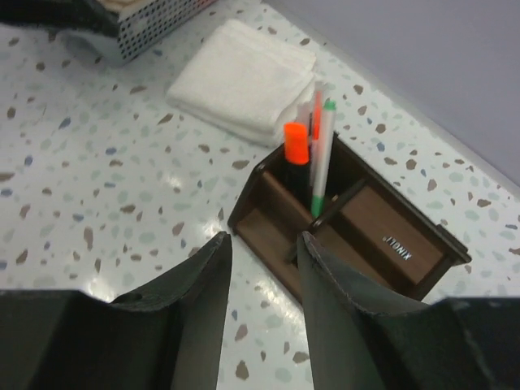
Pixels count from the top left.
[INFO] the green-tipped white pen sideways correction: Right: 5.7 cm
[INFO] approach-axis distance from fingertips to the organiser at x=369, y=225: 8.7 cm
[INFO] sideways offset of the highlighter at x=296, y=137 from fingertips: Right: 2.8 cm
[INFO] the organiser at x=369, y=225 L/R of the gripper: Right
